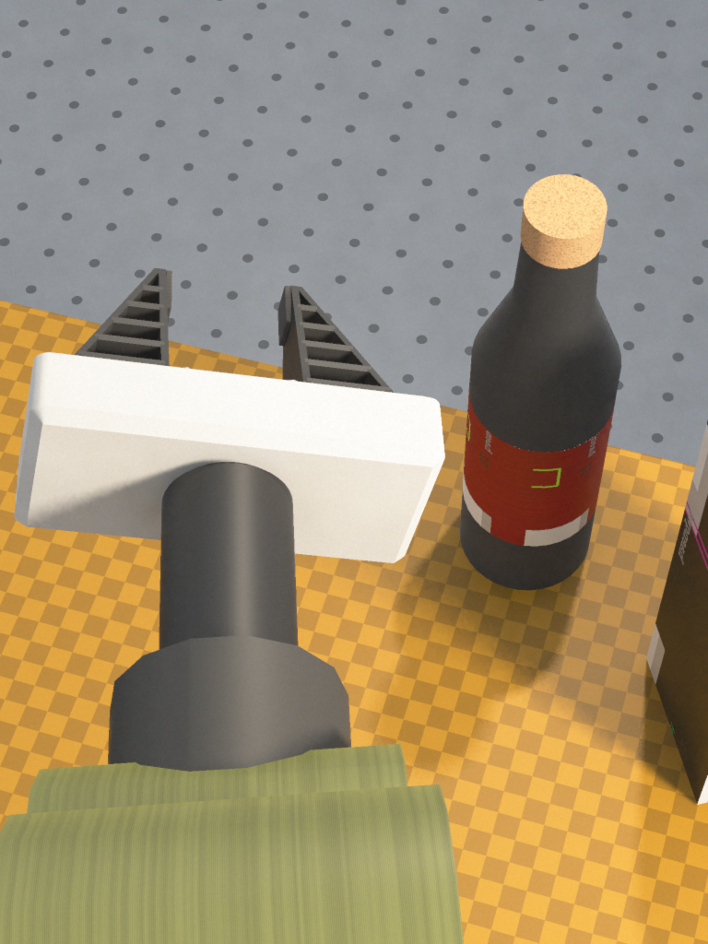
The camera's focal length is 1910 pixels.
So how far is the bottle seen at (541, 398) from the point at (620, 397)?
130.3 cm
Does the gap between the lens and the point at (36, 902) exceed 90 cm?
no
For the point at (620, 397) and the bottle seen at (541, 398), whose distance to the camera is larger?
the point at (620, 397)
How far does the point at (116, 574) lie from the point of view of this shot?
87.0 cm
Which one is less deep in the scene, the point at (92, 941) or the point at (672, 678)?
the point at (92, 941)
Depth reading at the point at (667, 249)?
213.2 cm
